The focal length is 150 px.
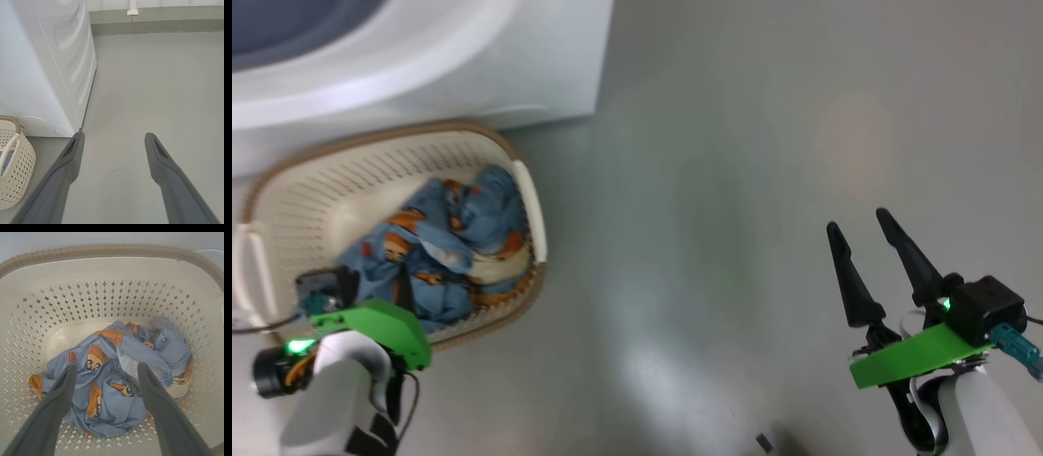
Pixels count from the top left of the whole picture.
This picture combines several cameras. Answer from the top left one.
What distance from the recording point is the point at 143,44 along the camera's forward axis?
78.3 centimetres

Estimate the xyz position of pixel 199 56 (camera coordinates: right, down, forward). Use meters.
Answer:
(0.385, -0.243, 0.667)

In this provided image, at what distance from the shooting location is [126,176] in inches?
14.78

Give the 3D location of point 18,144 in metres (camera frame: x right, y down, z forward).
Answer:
(-0.210, 0.072, 0.334)

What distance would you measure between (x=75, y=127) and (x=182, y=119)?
0.32 meters

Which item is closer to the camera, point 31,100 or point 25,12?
point 25,12

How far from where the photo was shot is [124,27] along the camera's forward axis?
813 millimetres

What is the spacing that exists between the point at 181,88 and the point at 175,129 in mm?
184

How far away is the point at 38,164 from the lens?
1.394ft

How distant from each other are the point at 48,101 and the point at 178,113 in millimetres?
382

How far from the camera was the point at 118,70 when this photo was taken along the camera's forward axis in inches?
25.95

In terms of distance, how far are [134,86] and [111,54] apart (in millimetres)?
265

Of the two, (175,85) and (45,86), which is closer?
(45,86)

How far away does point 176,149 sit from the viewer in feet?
1.34

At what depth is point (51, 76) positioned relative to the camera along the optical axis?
299 millimetres

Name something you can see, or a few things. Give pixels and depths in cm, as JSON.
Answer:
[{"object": "basket", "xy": [13, 183], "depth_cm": 32.5}, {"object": "round white cover", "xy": [35, 126], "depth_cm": 41.8}]

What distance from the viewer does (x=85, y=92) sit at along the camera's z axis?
1.684ft

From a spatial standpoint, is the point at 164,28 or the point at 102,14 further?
the point at 102,14
